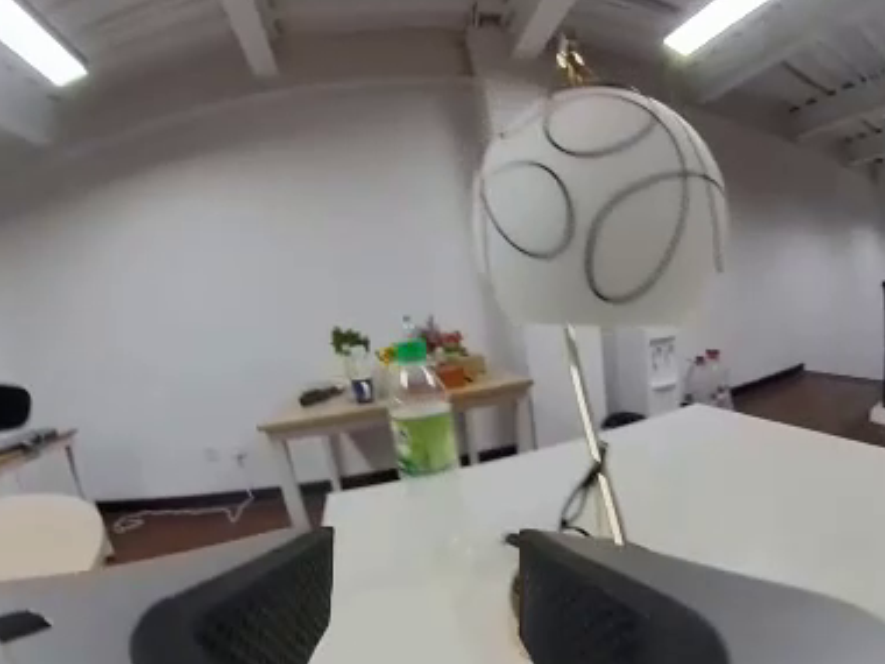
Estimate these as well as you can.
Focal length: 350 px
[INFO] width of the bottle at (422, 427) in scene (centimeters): 6
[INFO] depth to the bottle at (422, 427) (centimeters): 32
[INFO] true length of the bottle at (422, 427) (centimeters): 13
